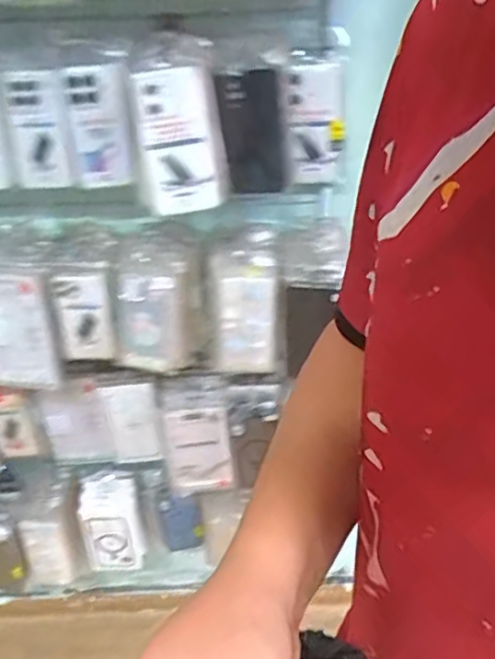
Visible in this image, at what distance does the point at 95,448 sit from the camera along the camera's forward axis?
1.16 m

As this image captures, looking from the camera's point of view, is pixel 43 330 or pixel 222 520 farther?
pixel 222 520

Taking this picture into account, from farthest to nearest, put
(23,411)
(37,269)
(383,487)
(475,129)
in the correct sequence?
(23,411) > (37,269) > (383,487) > (475,129)

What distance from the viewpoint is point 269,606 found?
0.30 metres

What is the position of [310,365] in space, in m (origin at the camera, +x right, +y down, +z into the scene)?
(0.044, 0.026, 0.451)

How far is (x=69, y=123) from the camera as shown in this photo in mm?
816

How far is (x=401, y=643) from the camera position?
0.992ft

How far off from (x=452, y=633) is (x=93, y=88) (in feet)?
2.42

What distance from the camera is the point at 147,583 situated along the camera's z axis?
1477 millimetres

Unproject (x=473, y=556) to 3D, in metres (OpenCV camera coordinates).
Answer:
(0.086, 0.086, 0.244)

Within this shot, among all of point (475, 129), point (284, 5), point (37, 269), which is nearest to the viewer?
point (475, 129)

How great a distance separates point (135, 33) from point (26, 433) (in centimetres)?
69.9

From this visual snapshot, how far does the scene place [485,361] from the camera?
0.23 meters

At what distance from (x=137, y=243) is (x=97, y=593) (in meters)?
0.99

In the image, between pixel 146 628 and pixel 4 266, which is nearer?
pixel 4 266

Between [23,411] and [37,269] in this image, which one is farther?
[23,411]

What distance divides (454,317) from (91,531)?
1.08m

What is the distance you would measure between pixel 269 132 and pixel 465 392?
683 mm

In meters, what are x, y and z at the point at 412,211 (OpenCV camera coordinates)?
(0.071, -0.051, 0.277)

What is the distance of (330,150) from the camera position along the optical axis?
88.9cm

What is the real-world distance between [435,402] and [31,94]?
0.72 meters

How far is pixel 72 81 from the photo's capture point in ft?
2.57

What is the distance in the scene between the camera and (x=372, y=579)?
331mm
